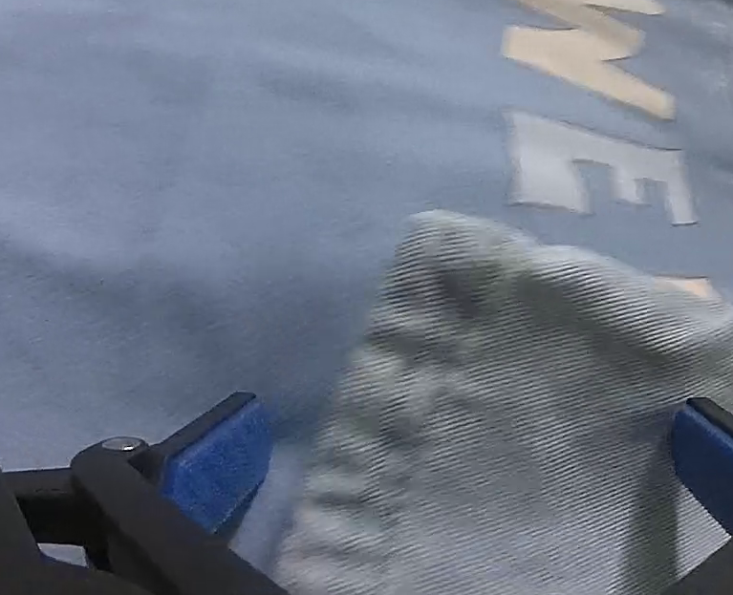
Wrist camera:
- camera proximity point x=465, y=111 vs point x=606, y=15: Point x=465, y=111
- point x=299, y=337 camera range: 14.7 cm
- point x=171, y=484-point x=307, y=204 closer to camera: Point x=171, y=484
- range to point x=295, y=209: 15.7 cm
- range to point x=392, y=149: 16.9 cm
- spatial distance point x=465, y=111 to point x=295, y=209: 5.4 cm
